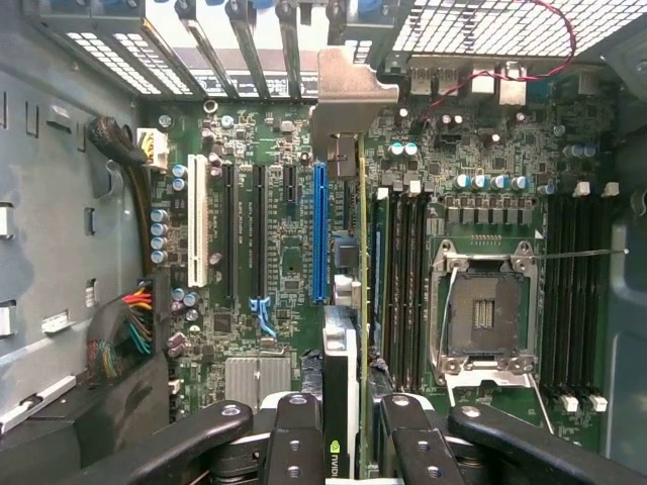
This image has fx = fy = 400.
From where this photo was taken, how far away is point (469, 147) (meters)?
0.27 m
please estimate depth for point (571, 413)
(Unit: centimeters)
29 cm
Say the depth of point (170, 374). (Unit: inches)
11 in
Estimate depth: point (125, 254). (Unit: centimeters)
25 cm
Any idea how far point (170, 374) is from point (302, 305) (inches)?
4 in
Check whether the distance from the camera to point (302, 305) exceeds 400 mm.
no
